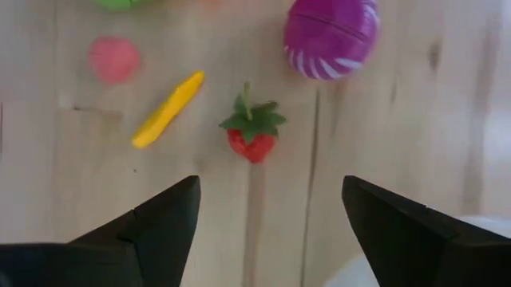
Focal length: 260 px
To line up with the gripper, the magenta ball seen at [332, 26] must be moved to the left in this image.
The sideways direction that takes the gripper away from the strawberry seen at [251, 124] is right.
Vertical direction in the photo, the strawberry seen at [251, 124] to the magenta ball seen at [332, 26]: up.
